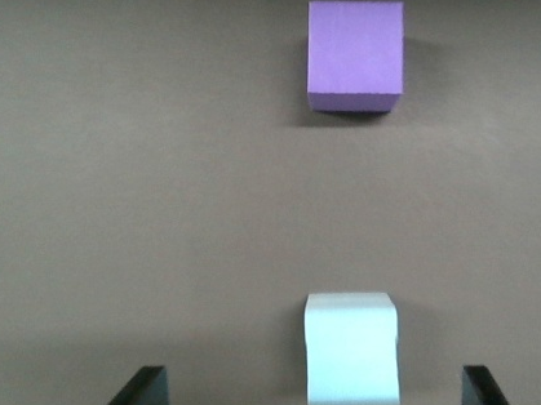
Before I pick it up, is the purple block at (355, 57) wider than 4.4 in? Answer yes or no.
No

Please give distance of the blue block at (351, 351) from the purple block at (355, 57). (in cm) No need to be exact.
Approximately 19 cm.

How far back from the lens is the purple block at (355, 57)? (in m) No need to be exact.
Roughly 0.33 m.

